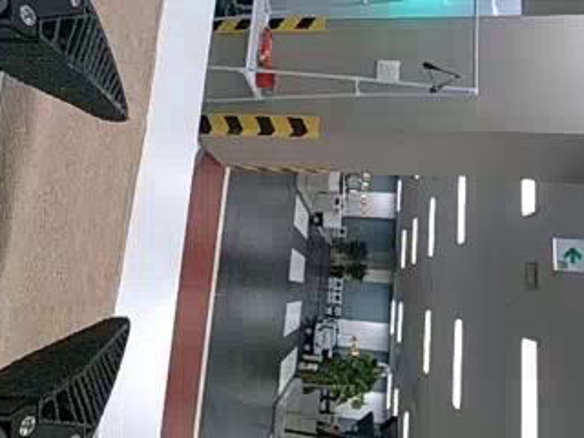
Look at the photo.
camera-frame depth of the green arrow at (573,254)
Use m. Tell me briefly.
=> Close to 2.71 m.
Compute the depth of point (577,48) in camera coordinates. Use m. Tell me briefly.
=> Roughly 2.03 m from the viewpoint.
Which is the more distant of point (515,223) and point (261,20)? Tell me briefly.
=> Point (515,223) is farther.
